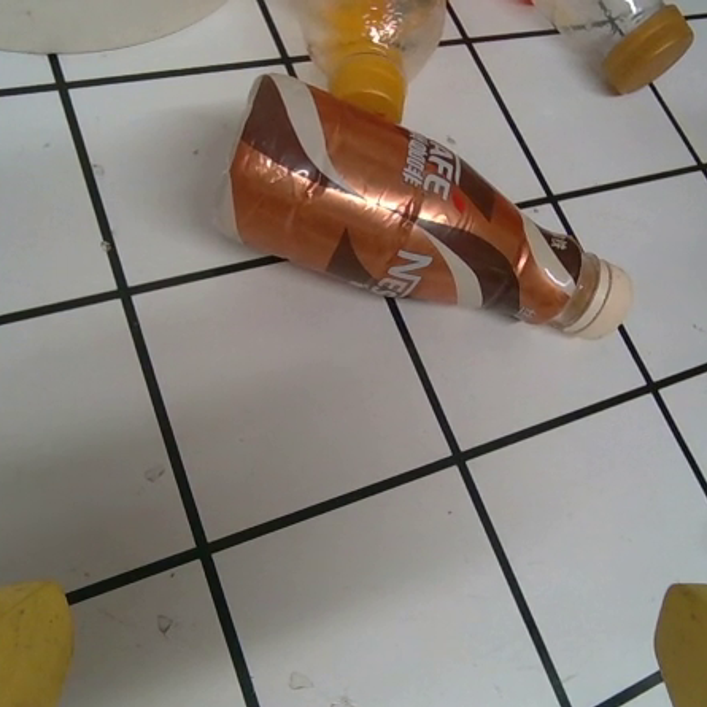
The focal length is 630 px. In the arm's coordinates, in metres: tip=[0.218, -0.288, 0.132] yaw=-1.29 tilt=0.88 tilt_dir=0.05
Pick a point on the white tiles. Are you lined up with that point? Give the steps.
White tiles: at (310, 399)
Where the gripper would land, going straight down: (263, 627)
Offset right in the image ≈ 0.014 m
Offset up in the image ≈ 0.080 m
Image right, in the arm's axes = (cos(yaw), sin(yaw)) = (cos(-1.29), sin(-1.29)) = (0.277, -0.961)
Image up, in the arm's axes = (-sin(yaw), cos(yaw)) = (0.961, 0.277)
Move = offset right * image right + offset up * image up = 0.014 * (0.277, -0.961) + 0.080 * (0.961, 0.277) = (0.081, 0.009) m
Target = tip + move = (0.218, -0.288) + (0.081, 0.009) = (0.299, -0.279) m
Distance to move = sqrt(0.081^2 + 0.009^2) = 0.081 m
Lined up (within 0.02 m)? 0.081 >= 0.02, so no
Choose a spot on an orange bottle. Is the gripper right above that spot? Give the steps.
Orange bottle: at (366, 38)
Where the gripper would land, going straight down: (263, 627)
Offset right in the image ≈ 0.025 m
Offset up in the image ≈ 0.223 m
Image right, in the arm's axes = (cos(yaw), sin(yaw)) = (cos(-1.29), sin(-1.29)) = (0.277, -0.961)
Image up, in the arm's axes = (-sin(yaw), cos(yaw)) = (0.961, 0.277)
Move = offset right * image right + offset up * image up = 0.025 * (0.277, -0.961) + 0.223 * (0.961, 0.277) = (0.221, 0.038) m
Target = tip + move = (0.218, -0.288) + (0.221, 0.038) = (0.439, -0.250) m
Distance to move = sqrt(0.221^2 + 0.038^2) = 0.224 m
Lined up (within 0.02 m)? 0.224 >= 0.02, so no
